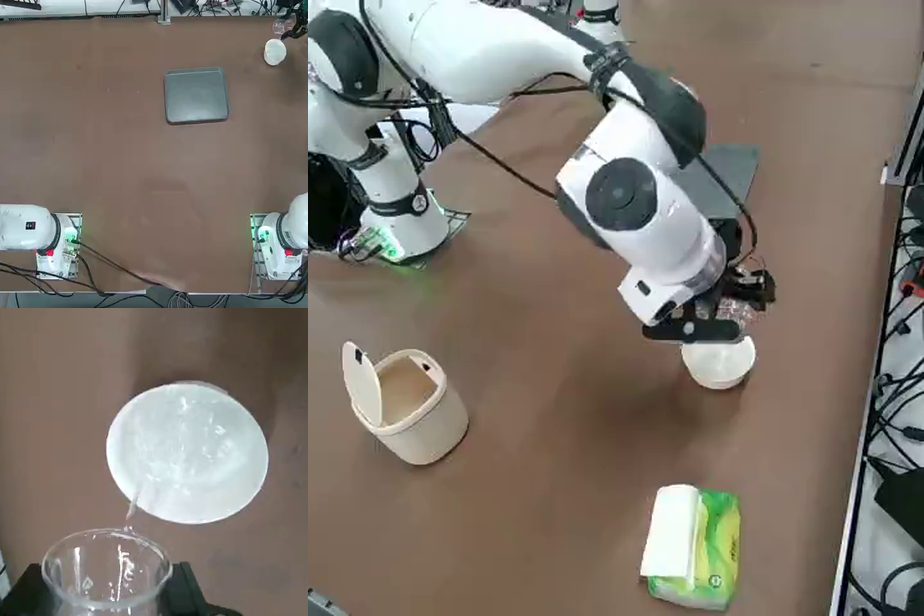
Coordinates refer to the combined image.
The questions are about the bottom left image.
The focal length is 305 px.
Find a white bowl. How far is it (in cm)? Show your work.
Pixel: (190, 453)
Endpoints: (108, 463), (265, 443)
Size in the image = sqrt((265 - 108)**2 + (463 - 443)**2) = 158 px
Actual size ~ 11.7 cm
Depth = focal length * actual size / size in the image = 305 * 11.7 / 158 = 22.6 cm
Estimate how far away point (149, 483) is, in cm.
25.9
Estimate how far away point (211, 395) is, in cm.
19.3
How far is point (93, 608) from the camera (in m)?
0.12
